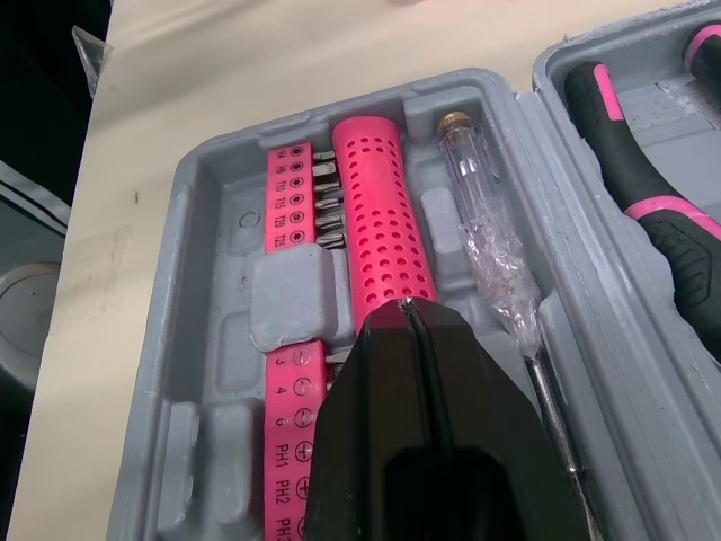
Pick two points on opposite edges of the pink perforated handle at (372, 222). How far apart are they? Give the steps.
Actual size ~ 2.1 cm
Edges: (344, 226), (415, 217)
Size in the image = sqrt((415 - 344)**2 + (226 - 217)**2) = 72 px
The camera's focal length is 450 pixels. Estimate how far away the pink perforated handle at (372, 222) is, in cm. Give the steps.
Distance = focal length * actual size / size in the image = 450 * 2.1 / 72 = 13.1 cm
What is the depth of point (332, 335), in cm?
11.8
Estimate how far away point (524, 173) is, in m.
0.126
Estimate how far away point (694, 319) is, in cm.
9.9
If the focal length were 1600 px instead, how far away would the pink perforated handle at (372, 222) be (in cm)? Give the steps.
Distance = focal length * actual size / size in the image = 1600 * 2.1 / 72 = 46.7 cm
